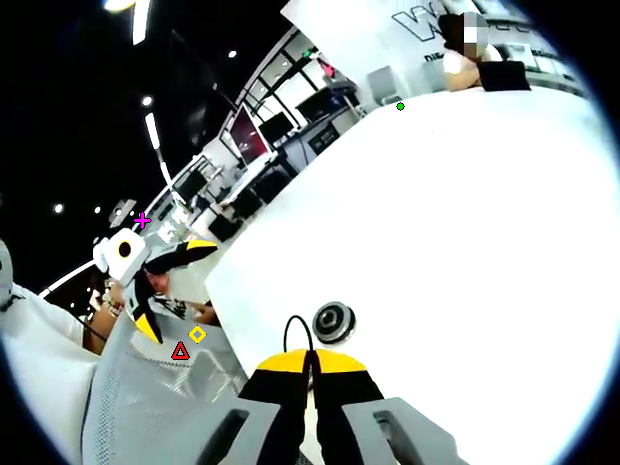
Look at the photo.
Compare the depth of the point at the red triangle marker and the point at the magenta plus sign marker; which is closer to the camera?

The point at the red triangle marker, I think.

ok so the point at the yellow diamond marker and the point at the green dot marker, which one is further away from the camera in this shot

The point at the green dot marker.

